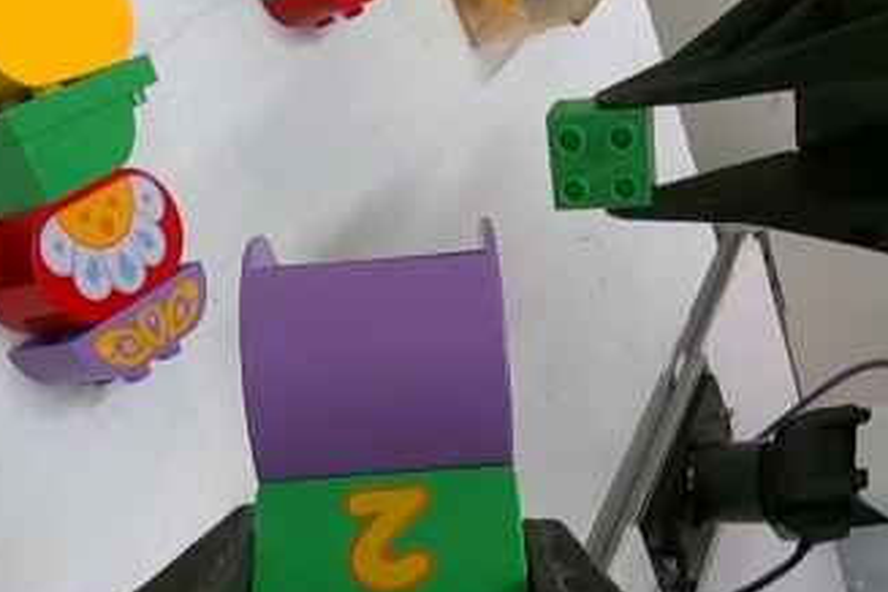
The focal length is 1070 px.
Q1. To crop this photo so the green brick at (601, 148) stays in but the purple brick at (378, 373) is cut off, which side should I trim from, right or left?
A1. left

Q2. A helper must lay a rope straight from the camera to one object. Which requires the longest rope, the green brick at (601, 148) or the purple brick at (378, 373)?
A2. the green brick

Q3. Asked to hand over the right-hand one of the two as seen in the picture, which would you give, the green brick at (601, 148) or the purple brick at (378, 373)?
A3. the green brick

